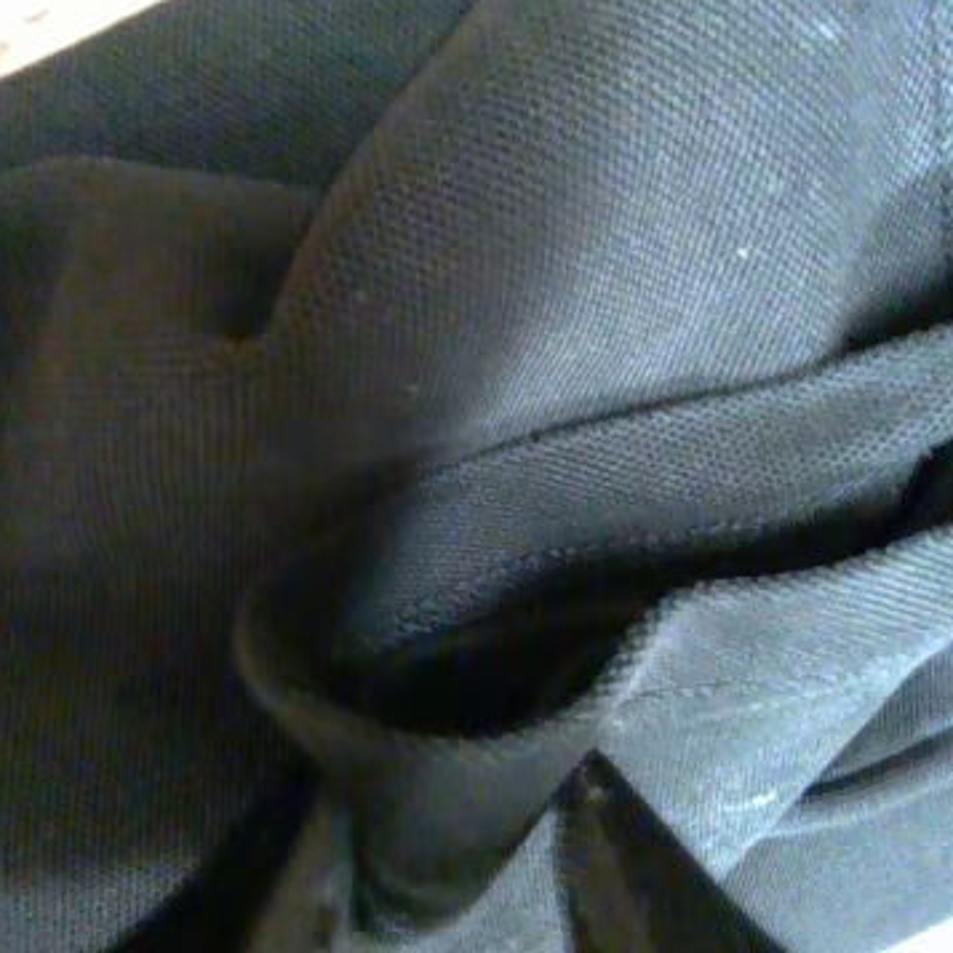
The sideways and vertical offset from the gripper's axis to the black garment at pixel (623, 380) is 0.017 metres right and 0.043 metres up.
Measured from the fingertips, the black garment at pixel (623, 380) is 0.047 metres away.
